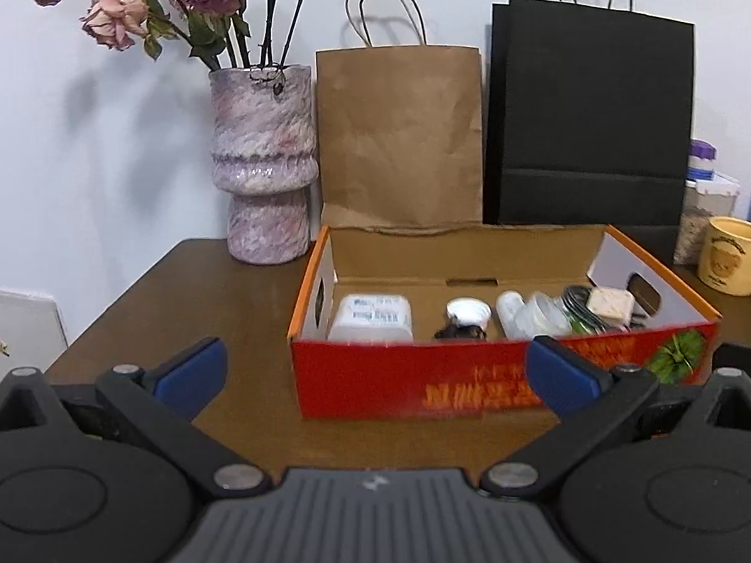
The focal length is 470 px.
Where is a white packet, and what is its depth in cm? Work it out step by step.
Position in the image: (373, 318)
Edges: (334, 319), (411, 319)
Size in the image = 411 - 334 = 77 px
Actual size ≈ 6.2 cm
Distance from the camera = focal length × actual size / size in the image = 470 × 6.2 / 77 = 37.8 cm
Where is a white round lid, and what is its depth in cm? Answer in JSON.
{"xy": [468, 310], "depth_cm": 43.4}
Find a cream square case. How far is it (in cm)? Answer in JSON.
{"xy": [609, 304], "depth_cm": 39.5}
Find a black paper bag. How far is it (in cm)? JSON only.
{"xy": [594, 119], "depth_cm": 50.1}
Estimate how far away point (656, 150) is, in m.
0.502
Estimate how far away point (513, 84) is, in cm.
49.9
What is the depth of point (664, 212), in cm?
52.3
